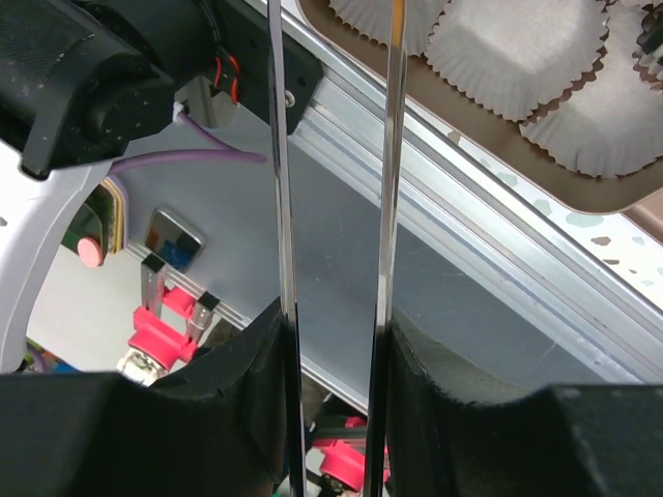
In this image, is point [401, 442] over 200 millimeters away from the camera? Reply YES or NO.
NO
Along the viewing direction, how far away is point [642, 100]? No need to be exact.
roughly 179 millimeters
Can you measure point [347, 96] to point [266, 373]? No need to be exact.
roughly 234 millimeters
